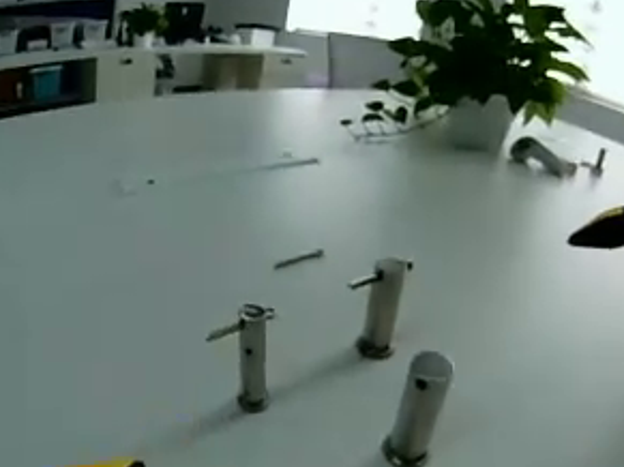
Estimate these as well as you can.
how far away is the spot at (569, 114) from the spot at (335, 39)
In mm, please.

1488 mm

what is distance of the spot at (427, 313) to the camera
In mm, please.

345 mm

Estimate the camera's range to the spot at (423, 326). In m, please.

0.328 m

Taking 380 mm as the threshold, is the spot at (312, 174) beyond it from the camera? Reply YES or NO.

YES

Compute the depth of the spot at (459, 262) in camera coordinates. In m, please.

0.428 m

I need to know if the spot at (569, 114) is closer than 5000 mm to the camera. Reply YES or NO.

YES

